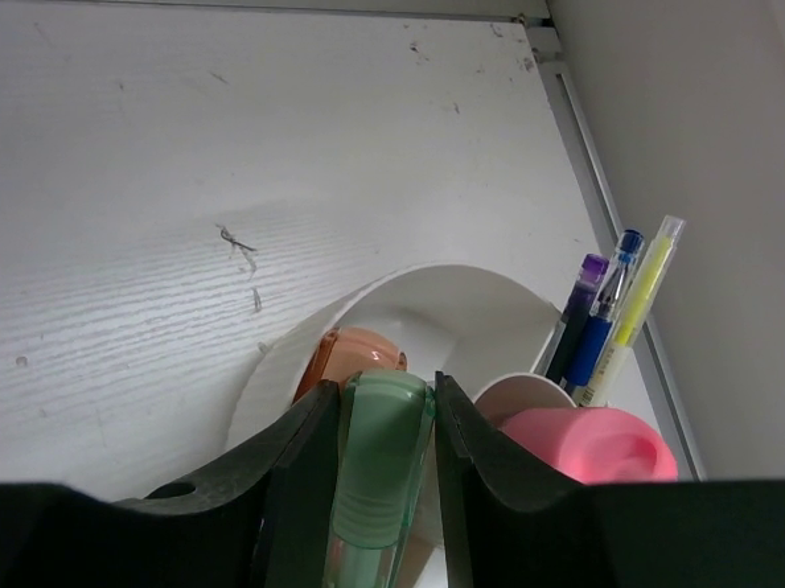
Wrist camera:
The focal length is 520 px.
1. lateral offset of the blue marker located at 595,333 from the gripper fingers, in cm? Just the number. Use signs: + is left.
-7.9
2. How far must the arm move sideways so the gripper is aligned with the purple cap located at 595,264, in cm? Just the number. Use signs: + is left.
-7.7
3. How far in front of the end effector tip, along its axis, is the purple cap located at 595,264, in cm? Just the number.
6.0
